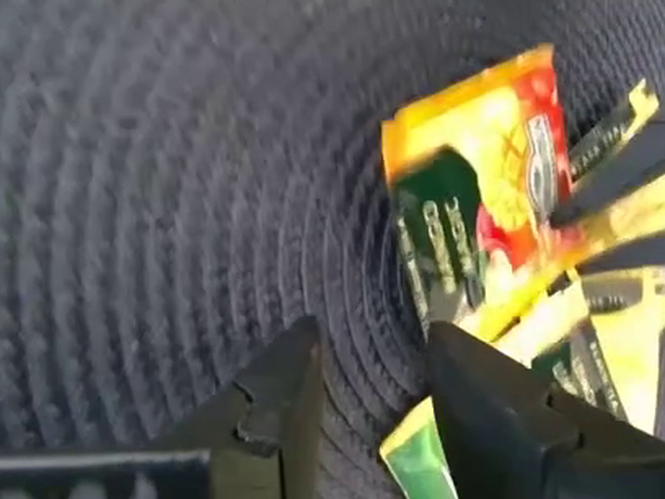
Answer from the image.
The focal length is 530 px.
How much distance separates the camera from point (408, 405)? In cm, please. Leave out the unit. 12.8
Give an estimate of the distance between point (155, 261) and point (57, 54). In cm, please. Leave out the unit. 3.8
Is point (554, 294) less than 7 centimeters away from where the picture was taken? no
